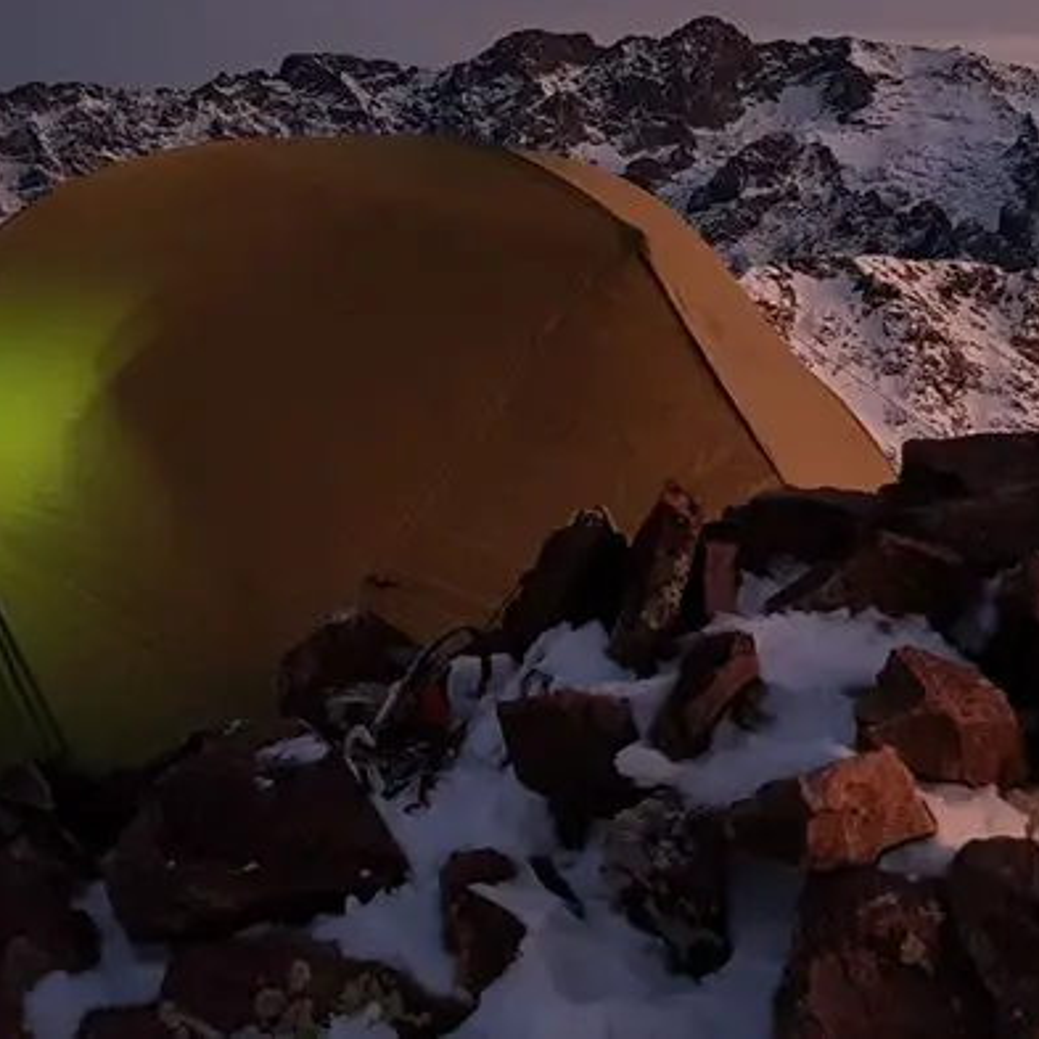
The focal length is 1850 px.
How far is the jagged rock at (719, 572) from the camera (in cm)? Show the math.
Endpoints: (716, 525), (722, 617)
Real size ~ 32.8 cm
Size in pixels = sqrt((722 - 716)**2 + (617 - 525)**2) = 92 px
Distance from the camera = focal length * real size / size in pixels = 1850 * 32.8 / 92 = 659.6 cm
